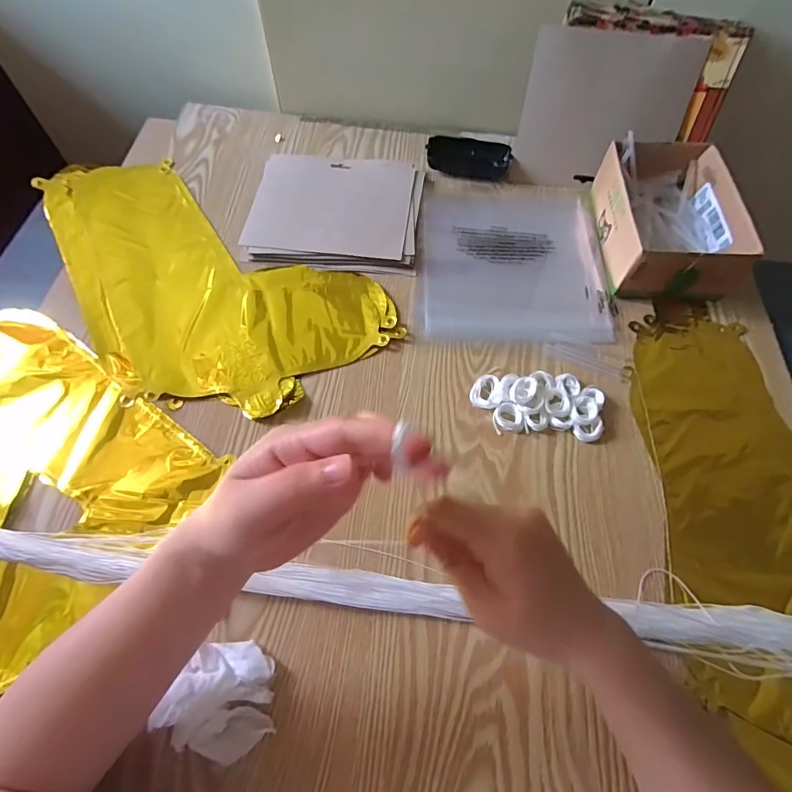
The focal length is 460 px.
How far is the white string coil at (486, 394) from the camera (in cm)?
45.6
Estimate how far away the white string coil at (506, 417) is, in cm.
44.2
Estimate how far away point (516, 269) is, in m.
0.544
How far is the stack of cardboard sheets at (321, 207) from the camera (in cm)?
56.7
